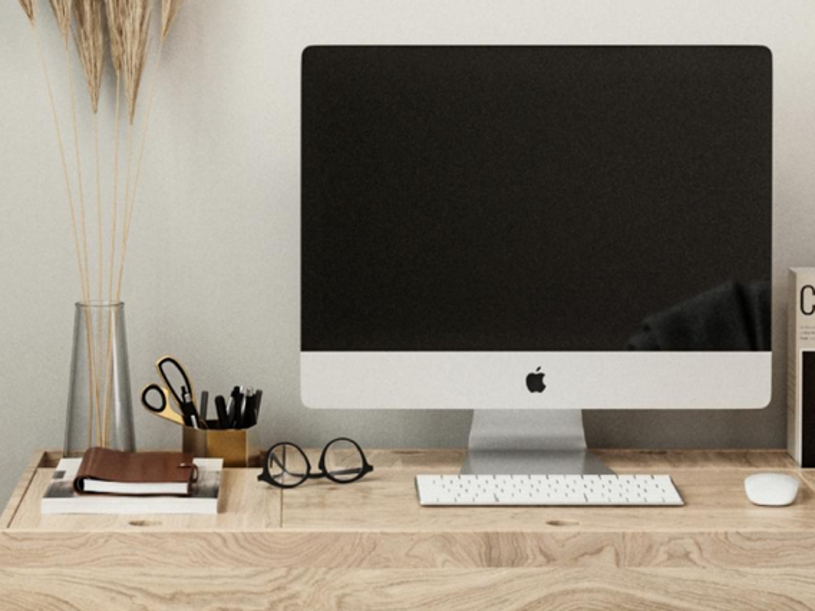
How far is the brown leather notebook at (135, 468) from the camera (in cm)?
196.7
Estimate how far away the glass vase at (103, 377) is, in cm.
210.5
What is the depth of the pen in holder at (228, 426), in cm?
211.9
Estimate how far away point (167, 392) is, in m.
2.170
